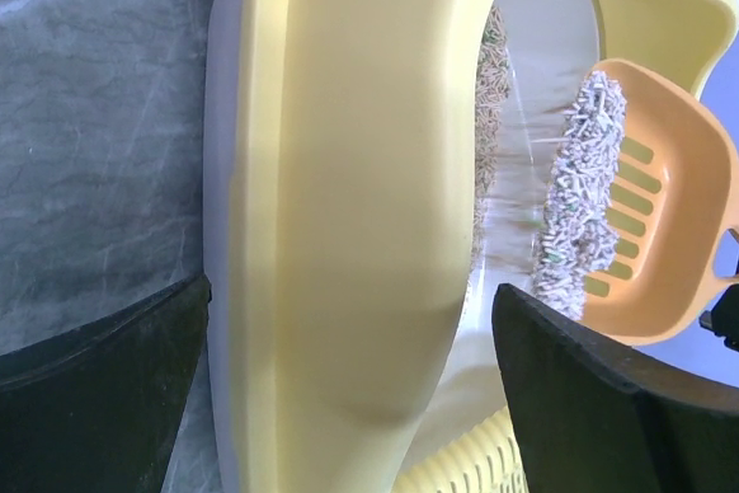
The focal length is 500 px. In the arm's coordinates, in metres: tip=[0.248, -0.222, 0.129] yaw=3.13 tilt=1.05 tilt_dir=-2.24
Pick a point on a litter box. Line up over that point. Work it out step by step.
Litter box: at (361, 409)
Spot straight below the gripper: (349, 290)
Offset right in the picture ≈ 0.000 m
Offset up in the picture ≈ -0.036 m
Picture right, in the arm's axes = (cos(yaw), sin(yaw)) = (cos(3.13), sin(3.13)) = (-1.000, 0.012)
Picture up, in the arm's axes = (-sin(yaw), cos(yaw)) = (-0.012, -1.000)
Move = offset right × picture right + offset up × picture up = 0.000 × (-1.000, 0.012) + (-0.036) × (-0.012, -1.000) = (0.000, 0.036) m
New position = tip + move = (0.248, -0.222) + (0.000, 0.036) = (0.248, -0.186) m
Length of the move = √(0.000² + 0.036²) = 0.036 m
Lined up already (within 0.02 m)? 0.036 ≥ 0.02, so no
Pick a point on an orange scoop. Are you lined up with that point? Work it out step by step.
Orange scoop: at (677, 189)
Spot straight below the gripper: (349, 290)
Offset right in the picture ≈ 0.166 m
Offset up in the picture ≈ 0.028 m
Picture right, in the arm's axes = (cos(yaw), sin(yaw)) = (cos(3.13), sin(3.13)) = (-1.000, 0.012)
Picture up, in the arm's axes = (-sin(yaw), cos(yaw)) = (-0.012, -1.000)
Move = offset right × picture right + offset up × picture up = 0.166 × (-1.000, 0.012) + 0.028 × (-0.012, -1.000) = (-0.166, -0.026) m
New position = tip + move = (0.248, -0.222) + (-0.166, -0.026) = (0.082, -0.248) m
Length of the move = √((-0.166)² + (-0.026)²) = 0.168 m
Lined up (within 0.02 m)? 0.168 ≥ 0.02, so no
